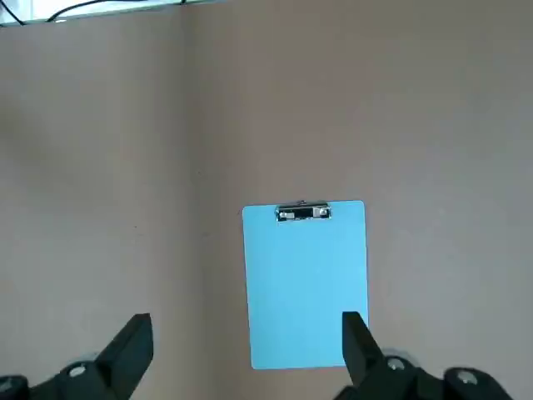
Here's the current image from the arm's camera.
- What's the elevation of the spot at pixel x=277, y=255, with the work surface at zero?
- It's 0.0 inches up.
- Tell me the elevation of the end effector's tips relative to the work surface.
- I'd estimate 17.1 inches.
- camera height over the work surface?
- The camera is at 23.1 inches.
